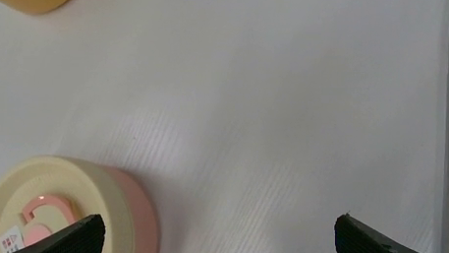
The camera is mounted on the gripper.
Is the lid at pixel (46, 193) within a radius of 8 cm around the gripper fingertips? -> no
